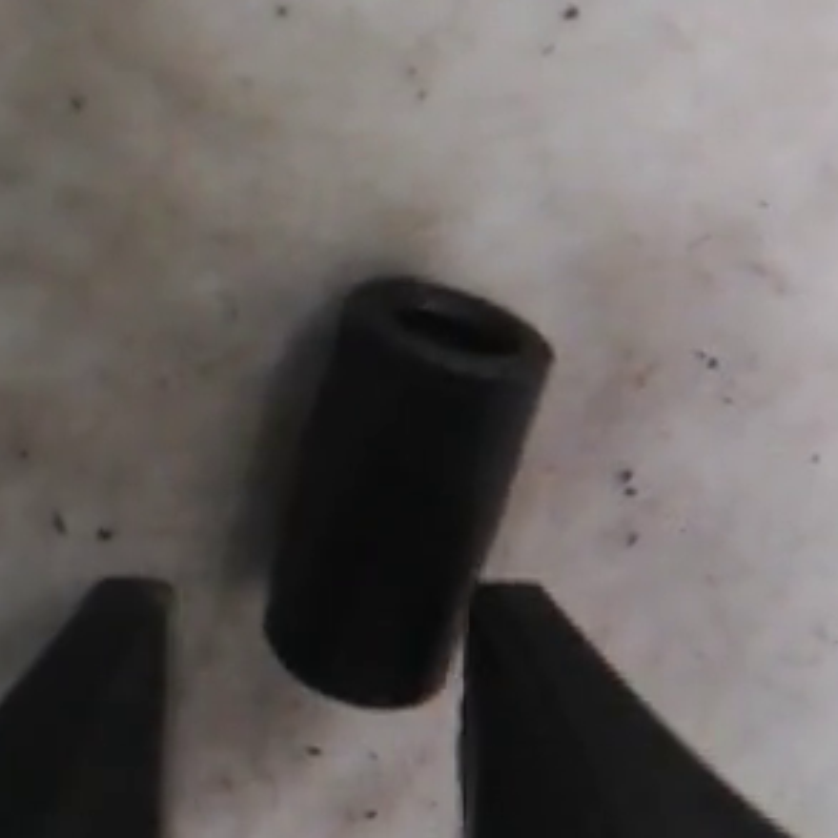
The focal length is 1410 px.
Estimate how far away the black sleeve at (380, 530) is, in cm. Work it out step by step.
Real span ~ 3.7 cm
Opposite edges: (326, 696), (458, 291)
Span in the image = sqrt((458 - 326)**2 + (696 - 291)**2) = 426 px
Depth = focal length * real span / span in the image = 1410 * 3.7 / 426 = 12.2 cm
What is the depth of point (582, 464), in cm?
14.7
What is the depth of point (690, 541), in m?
0.16
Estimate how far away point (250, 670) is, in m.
0.14
